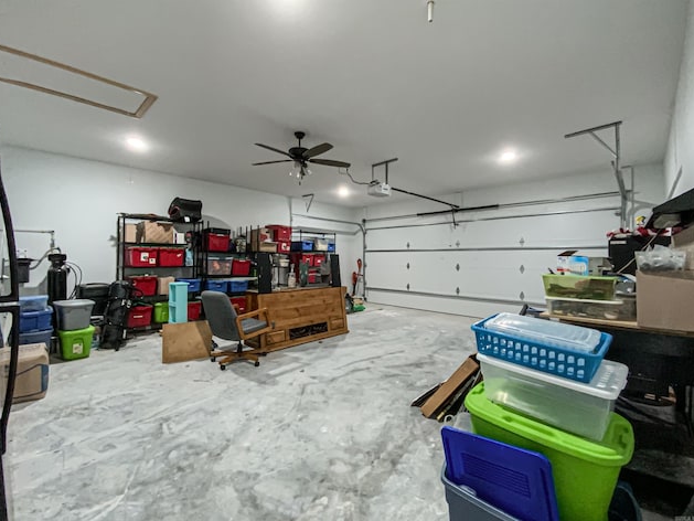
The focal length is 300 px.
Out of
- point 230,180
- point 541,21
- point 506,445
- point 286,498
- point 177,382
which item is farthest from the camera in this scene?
point 230,180

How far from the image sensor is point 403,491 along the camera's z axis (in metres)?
1.61

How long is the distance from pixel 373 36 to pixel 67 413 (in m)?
3.71

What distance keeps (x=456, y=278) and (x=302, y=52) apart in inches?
232

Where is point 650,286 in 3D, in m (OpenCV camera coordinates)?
(1.42, 0.12, 1.39)

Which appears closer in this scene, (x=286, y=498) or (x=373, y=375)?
(x=286, y=498)

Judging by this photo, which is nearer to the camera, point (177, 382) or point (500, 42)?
point (500, 42)

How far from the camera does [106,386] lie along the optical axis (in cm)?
285

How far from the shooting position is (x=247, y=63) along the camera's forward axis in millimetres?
2351

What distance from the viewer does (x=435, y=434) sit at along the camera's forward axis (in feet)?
6.94

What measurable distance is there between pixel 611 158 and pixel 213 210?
6820mm

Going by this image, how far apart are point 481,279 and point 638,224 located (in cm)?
289

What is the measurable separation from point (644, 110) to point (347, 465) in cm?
431

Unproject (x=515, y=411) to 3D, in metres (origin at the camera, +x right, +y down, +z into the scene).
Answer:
(0.62, 0.56, 1.10)

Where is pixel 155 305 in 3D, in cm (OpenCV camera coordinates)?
(-314, 73, 481)

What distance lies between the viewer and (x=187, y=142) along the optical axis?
12.9 feet

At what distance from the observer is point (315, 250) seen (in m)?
6.99

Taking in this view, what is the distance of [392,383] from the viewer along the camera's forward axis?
2.97 metres

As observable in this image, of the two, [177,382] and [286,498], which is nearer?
[286,498]

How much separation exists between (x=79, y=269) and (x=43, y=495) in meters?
4.01

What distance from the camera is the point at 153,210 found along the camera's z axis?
521 centimetres

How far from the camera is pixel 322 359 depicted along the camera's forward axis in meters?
3.63

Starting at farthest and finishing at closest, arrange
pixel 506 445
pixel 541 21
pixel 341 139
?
pixel 341 139, pixel 541 21, pixel 506 445
